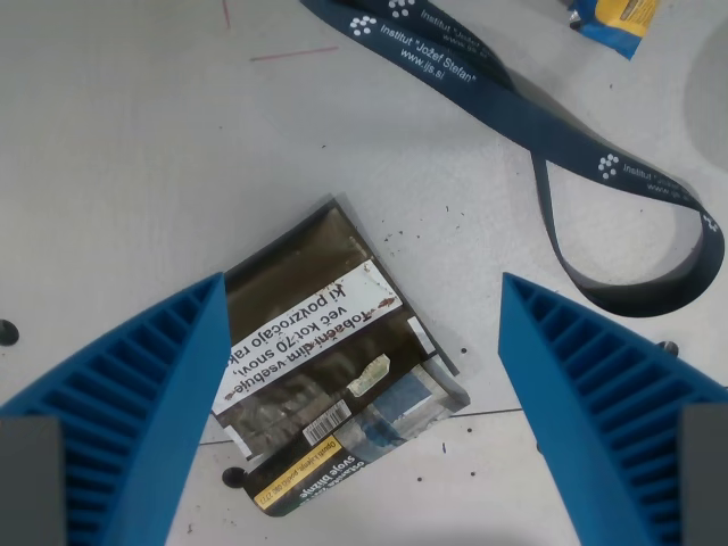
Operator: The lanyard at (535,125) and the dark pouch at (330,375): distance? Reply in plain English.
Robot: The vector from the lanyard at (535,125) to the dark pouch at (330,375) has a length of 18.6 cm.
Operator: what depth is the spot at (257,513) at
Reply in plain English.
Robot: From the lens, the spot at (257,513) is about 48.0 cm away.
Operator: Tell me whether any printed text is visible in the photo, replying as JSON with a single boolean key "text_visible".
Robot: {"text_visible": true}
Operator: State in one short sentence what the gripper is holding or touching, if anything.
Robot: The gripper doesn't appear to be holding or touching anything.
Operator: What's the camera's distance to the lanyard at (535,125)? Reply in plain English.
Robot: The z-distance from the camera to the lanyard at (535,125) is 35.0 cm.
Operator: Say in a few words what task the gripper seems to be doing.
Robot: Possibly reaching to pick something up
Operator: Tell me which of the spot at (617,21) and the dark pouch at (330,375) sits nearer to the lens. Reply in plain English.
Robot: From the camera's viewpoint, the closer of the spot at (617,21) and the dark pouch at (330,375) is the spot at (617,21).
